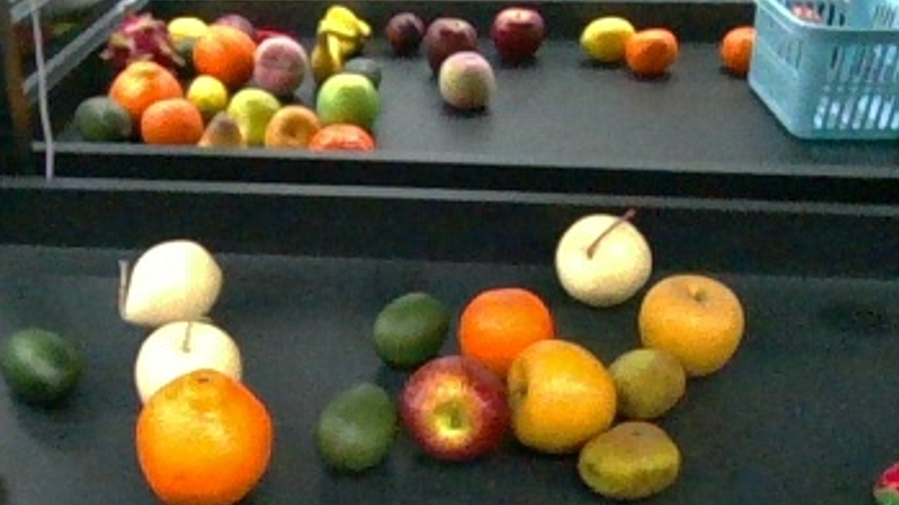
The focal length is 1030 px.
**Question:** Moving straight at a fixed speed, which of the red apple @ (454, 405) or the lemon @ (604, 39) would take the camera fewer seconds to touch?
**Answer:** the red apple

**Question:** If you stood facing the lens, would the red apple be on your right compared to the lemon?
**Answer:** yes

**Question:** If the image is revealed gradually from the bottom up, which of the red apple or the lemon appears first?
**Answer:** the red apple

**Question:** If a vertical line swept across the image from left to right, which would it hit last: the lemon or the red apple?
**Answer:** the lemon

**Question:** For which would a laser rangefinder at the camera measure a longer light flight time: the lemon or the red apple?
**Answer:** the lemon

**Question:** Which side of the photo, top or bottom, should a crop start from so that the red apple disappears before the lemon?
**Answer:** bottom

